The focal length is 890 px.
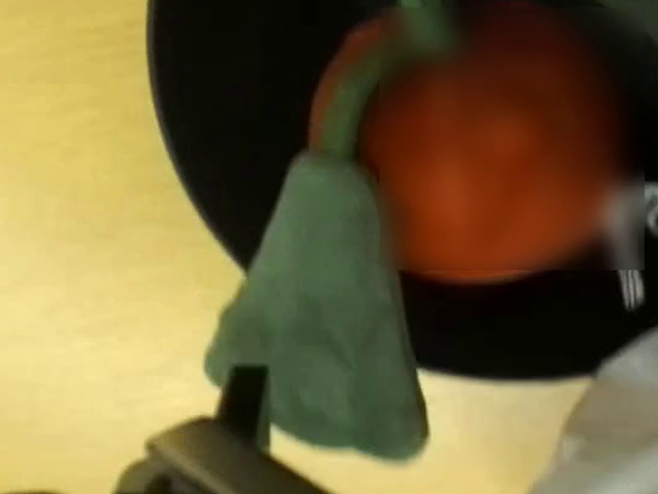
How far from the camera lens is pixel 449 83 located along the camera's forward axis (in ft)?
0.682

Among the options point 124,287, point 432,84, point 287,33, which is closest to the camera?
point 432,84

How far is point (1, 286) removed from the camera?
0.367 m

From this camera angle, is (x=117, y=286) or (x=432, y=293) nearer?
(x=432, y=293)

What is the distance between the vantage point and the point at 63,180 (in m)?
0.331

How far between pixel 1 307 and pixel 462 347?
20.5 cm

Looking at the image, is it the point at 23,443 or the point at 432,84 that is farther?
the point at 23,443

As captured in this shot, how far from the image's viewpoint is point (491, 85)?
0.209 m

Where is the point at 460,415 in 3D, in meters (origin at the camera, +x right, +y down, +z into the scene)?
(0.053, 0.068, 0.358)

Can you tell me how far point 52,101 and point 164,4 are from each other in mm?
96

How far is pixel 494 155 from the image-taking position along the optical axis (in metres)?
0.207

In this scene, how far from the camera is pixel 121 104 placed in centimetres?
30.7

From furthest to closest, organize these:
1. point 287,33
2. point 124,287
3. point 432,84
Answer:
point 124,287, point 287,33, point 432,84

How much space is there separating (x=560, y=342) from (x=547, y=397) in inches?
3.43

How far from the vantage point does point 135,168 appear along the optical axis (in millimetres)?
321

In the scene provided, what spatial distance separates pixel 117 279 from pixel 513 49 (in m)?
0.197

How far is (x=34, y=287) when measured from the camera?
1.194 ft

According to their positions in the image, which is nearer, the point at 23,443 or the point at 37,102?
the point at 37,102

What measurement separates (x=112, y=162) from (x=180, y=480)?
228mm

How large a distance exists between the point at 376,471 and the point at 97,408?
0.127 meters

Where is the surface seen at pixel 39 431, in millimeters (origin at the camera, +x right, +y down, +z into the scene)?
(-134, 85, 412)

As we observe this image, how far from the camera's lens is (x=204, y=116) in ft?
0.835

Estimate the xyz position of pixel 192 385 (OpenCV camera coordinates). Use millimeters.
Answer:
(-58, 59, 378)
